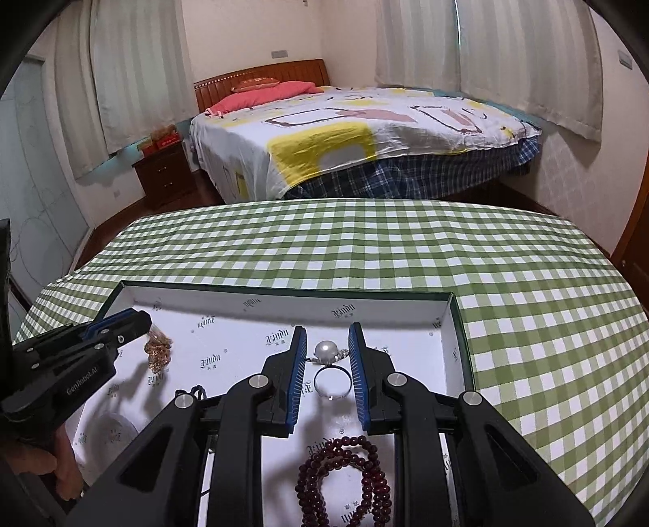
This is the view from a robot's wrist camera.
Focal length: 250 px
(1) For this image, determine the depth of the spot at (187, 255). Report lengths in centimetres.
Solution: 30.7 centimetres.
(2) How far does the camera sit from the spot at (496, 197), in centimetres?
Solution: 118.7 centimetres.
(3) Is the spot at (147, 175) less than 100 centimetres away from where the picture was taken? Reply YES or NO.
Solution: NO.
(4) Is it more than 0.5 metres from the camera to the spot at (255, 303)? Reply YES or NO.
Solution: NO.
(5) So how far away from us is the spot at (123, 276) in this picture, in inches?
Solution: 11.0 inches.
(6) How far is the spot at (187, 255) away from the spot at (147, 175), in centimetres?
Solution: 190.8 centimetres.
